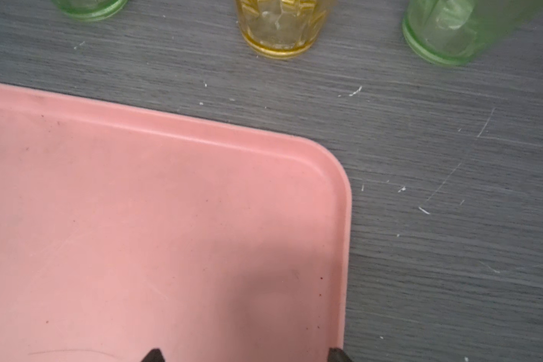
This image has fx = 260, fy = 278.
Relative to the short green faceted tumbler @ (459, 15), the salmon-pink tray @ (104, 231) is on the left in the image.
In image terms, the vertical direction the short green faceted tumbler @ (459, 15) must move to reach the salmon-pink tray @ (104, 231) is down.
